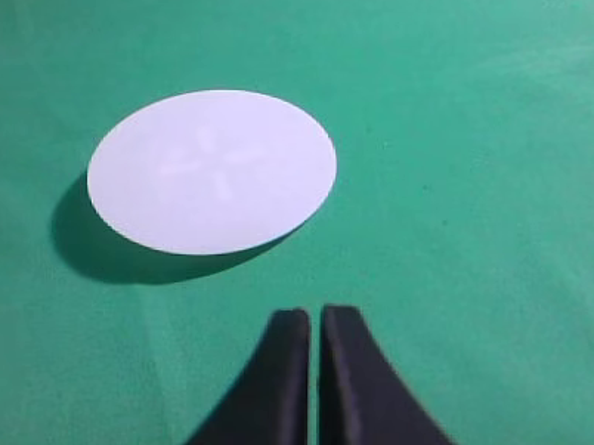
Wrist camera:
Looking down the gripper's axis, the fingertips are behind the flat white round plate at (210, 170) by 221 mm.
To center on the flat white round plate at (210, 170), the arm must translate left.
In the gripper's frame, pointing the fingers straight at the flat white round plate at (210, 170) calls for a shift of 48 mm to the left and 51 mm down.
